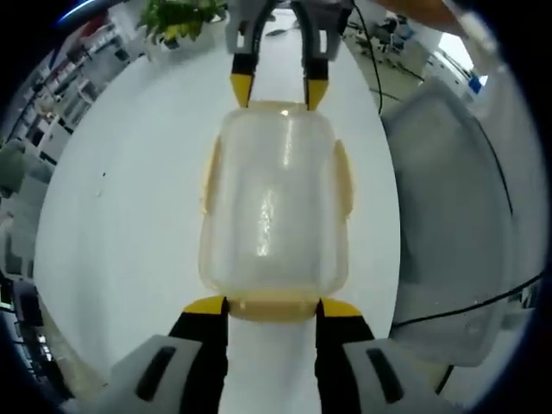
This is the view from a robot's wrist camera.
In terms of distance to the camera, between the point at <176, 143> and the point at <165, 245> the larger belongs to the point at <176, 143>.
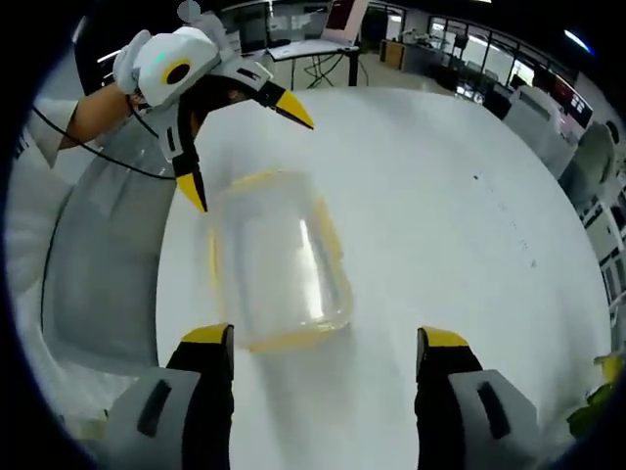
In terms of distance to the camera, between the point at <441, 327> and the point at <415, 232> the larger belongs to the point at <415, 232>.
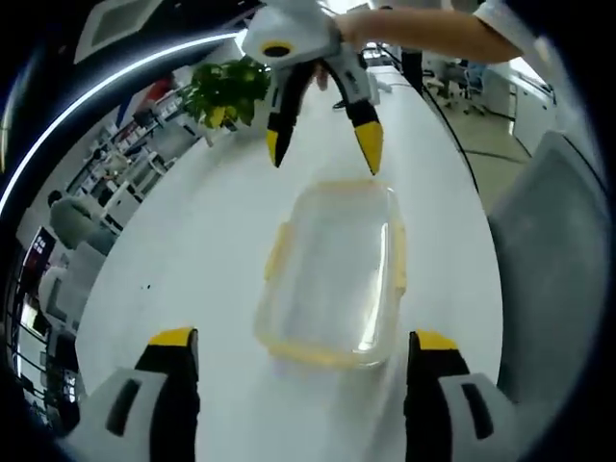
In terms of distance to the camera, between the point at <244, 217> and the point at <465, 195> the larger belongs to the point at <244, 217>.
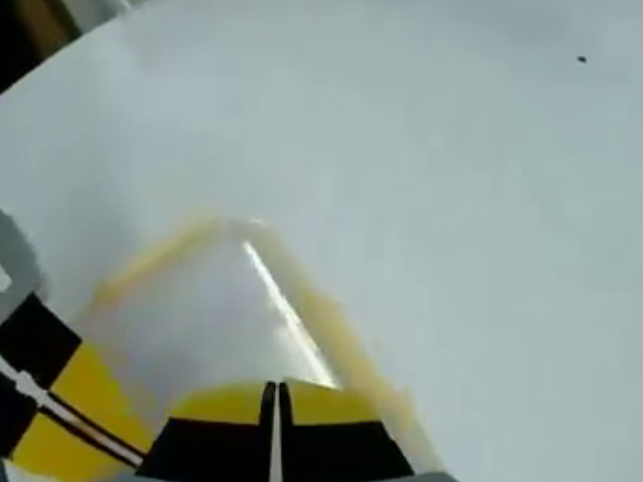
In terms of distance to the camera, between the point at <418, 394> and the point at <291, 299> the larger belongs to the point at <291, 299>.
